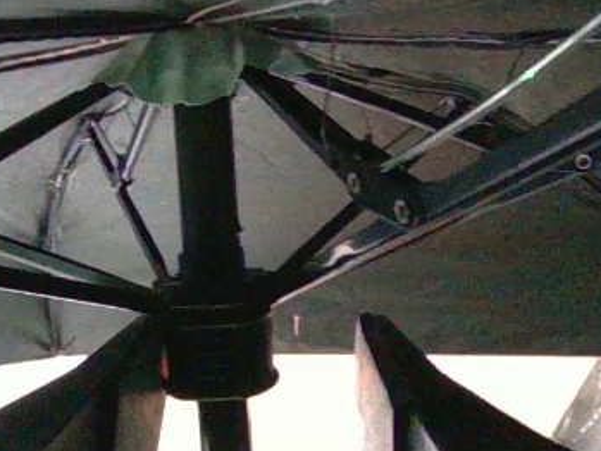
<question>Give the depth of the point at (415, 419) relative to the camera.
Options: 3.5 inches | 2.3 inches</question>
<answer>3.5 inches</answer>
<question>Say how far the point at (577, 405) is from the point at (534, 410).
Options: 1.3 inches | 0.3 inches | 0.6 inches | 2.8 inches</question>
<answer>1.3 inches</answer>
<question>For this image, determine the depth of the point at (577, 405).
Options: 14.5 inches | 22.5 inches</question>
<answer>22.5 inches</answer>
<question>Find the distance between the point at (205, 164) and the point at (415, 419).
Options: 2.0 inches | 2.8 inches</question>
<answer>2.8 inches</answer>
